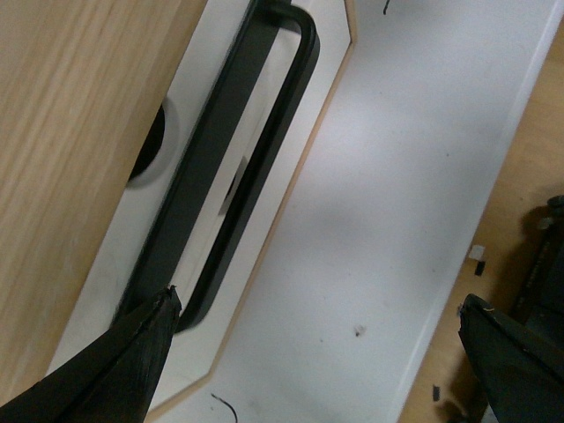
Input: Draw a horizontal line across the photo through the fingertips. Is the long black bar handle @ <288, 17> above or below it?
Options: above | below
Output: above
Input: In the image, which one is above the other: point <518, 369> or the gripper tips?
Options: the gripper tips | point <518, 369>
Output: the gripper tips
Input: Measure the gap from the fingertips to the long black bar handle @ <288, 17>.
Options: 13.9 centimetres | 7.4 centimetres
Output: 13.9 centimetres
